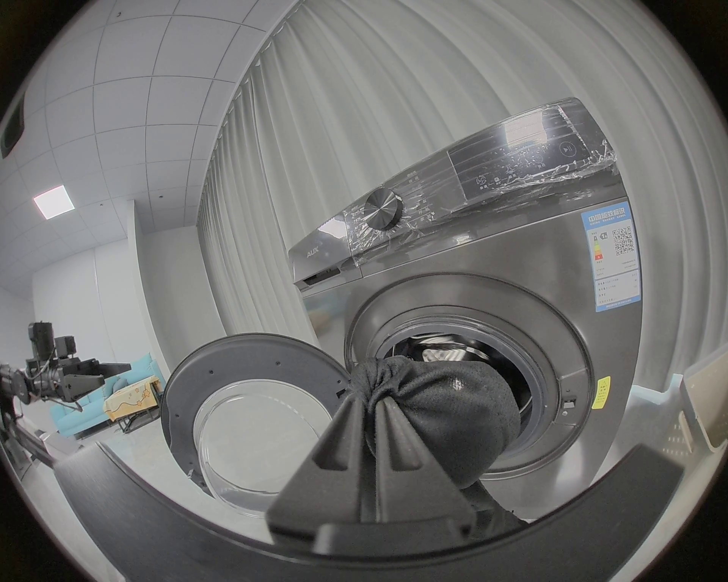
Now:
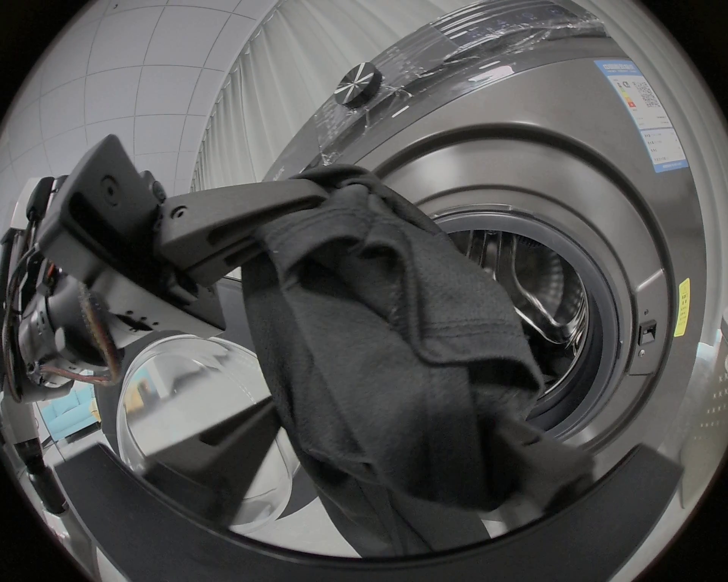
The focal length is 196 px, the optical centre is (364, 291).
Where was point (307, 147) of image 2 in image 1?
[340, 243]
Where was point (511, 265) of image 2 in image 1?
hidden
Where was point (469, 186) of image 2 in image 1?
[451, 306]
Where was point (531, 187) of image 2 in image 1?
[489, 314]
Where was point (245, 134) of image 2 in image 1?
[259, 152]
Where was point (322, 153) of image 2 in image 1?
[353, 256]
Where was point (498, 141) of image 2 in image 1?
[474, 284]
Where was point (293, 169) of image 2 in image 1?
[327, 255]
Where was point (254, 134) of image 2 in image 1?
[268, 155]
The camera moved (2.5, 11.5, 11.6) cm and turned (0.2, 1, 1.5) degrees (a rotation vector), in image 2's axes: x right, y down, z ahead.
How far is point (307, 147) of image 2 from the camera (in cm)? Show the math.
In image 1: (340, 243)
Lens distortion: too large to triangulate
Depth by eye ≈ 22.8 cm
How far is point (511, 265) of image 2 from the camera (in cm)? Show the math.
In image 1: hidden, so can't triangulate
Depth by eye ≈ 36.8 cm
